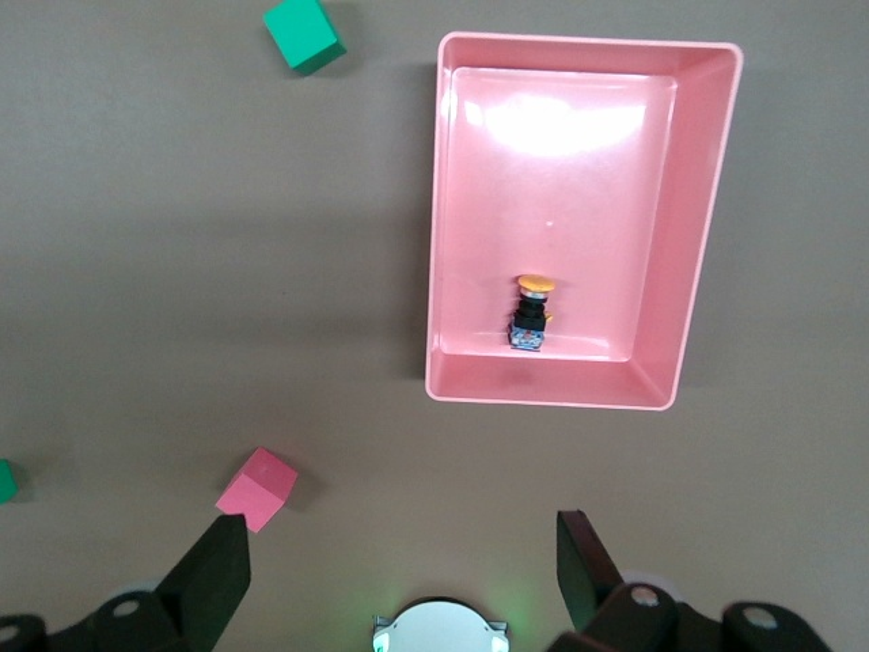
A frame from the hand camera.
[request] In gripper coordinates, how is the button offset from the fingertips?
[reply] It's 11.4 centimetres right, 3.0 centimetres up and 39.8 centimetres forward.
[request] What's the left/right, up/down, in/out move that gets the jaws onto the tray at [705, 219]?
[reply] The fingertips need to go 24.8 centimetres right, 12.0 centimetres up and 30.6 centimetres forward.
[request] The gripper should point straight at the green cube. How far must it move in each in-plane direction?
[reply] 10.3 centimetres left and 28.4 centimetres up to line up with the green cube.
[request] After going 70 centimetres forward, am I still short of the green cube?
[reply] no
